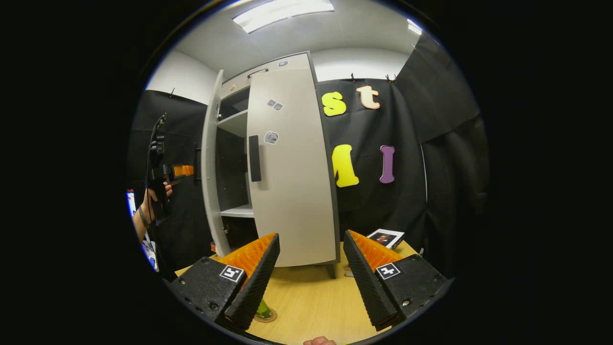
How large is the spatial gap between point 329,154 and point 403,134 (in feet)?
2.879

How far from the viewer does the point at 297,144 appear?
0.381 m

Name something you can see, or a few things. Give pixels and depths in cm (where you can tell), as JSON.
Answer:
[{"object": "wooden table", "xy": [306, 296]}, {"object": "printed card", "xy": [386, 236], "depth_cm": 51.9}, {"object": "round coaster", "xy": [268, 316]}]

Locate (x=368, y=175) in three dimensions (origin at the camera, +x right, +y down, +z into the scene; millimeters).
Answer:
(413, -67, 901)

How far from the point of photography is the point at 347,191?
92.2cm

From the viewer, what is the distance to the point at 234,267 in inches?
2.77

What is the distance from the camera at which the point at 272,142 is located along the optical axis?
0.382m

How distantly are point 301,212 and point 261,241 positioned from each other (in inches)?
10.37

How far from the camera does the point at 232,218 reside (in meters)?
0.616

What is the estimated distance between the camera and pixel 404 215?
880mm

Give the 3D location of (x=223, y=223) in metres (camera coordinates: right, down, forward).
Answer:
(-0.383, 0.204, 0.562)

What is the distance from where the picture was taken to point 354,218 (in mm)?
931

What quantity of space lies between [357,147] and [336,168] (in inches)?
8.34

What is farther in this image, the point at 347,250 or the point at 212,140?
the point at 212,140

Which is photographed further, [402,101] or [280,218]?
[402,101]

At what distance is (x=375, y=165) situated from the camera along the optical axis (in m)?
0.892

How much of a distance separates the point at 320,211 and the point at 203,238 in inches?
33.48
